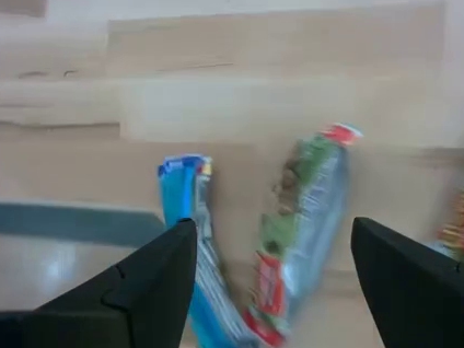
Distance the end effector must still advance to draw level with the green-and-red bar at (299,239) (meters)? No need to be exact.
0.08
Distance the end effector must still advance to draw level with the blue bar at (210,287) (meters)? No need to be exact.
0.07
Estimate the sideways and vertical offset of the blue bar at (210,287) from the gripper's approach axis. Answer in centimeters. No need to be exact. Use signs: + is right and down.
(-3, 8)
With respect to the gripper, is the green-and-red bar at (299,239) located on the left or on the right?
right
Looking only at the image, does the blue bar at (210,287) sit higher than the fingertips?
no
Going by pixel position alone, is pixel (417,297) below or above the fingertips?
below
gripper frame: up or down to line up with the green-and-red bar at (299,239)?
down
